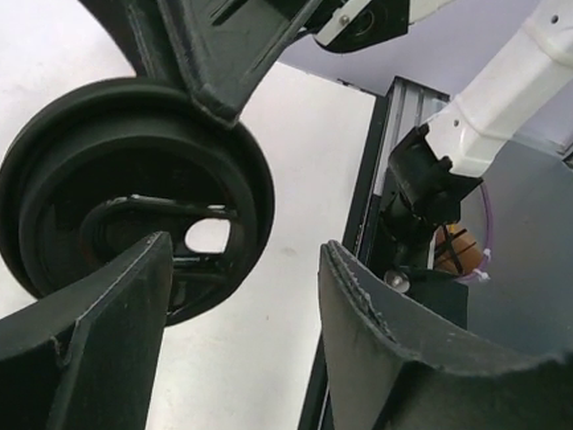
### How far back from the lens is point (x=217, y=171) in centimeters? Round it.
16cm.

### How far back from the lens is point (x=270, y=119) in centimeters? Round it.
72cm.

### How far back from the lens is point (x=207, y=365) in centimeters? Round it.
50cm.

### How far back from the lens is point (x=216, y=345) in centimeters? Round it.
51cm.

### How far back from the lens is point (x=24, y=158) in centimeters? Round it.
15cm.

